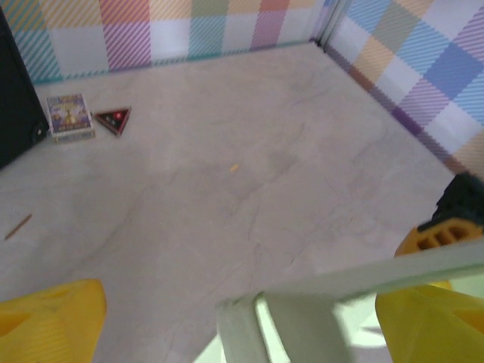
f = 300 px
how far do I still have to push forward to be even with the thin brown stick
[centimeters] Format: JSON
=> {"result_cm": 25}
Q: lateral offset of the thin brown stick from the end effector's fingertips. [centimeters] Format: JSON Use signs: + is right.
=> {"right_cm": -27}
